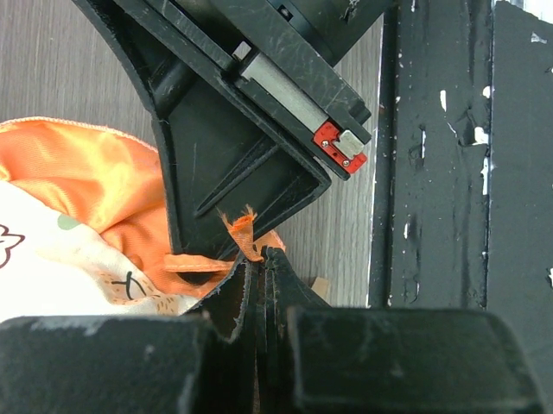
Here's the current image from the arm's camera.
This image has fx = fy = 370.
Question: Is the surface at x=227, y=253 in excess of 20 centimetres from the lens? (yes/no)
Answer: no

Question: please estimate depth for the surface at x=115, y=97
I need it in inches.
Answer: about 12 inches

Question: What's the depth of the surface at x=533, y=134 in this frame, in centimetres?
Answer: about 24 centimetres

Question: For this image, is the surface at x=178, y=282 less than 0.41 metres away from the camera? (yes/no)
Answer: yes

